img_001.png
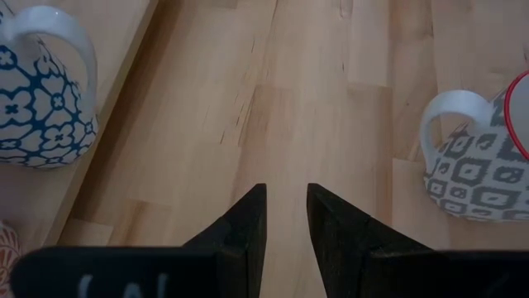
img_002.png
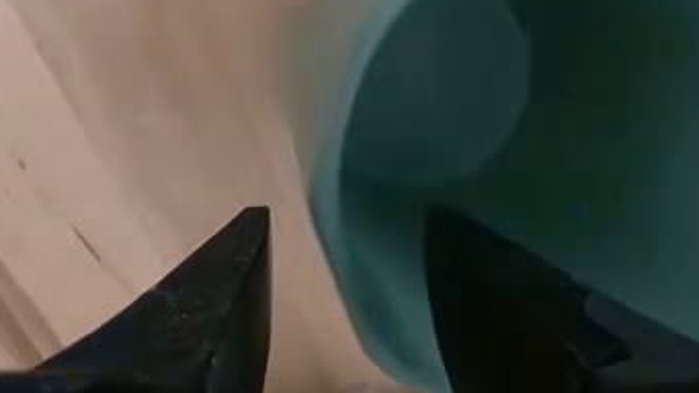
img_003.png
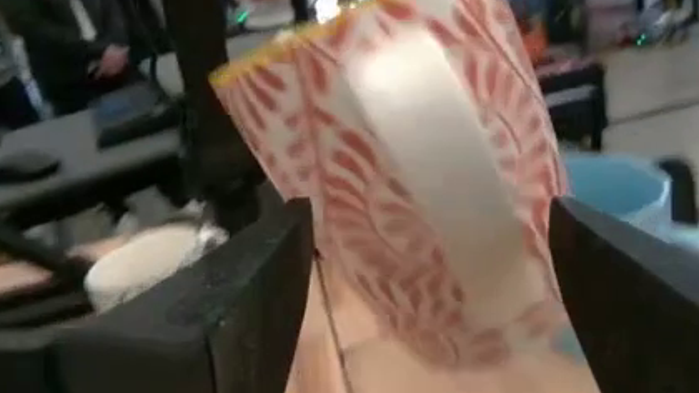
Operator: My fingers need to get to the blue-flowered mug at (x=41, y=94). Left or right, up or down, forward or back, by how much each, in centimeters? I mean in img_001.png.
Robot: Left 14.6 cm / up 3.3 cm / forward 6.4 cm.
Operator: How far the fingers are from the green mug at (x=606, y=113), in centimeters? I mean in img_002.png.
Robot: About 8.4 cm.
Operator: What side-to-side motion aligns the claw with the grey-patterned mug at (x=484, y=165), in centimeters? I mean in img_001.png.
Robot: Right 12.5 cm.
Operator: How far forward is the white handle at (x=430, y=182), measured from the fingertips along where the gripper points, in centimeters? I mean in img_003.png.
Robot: About 1.5 cm.
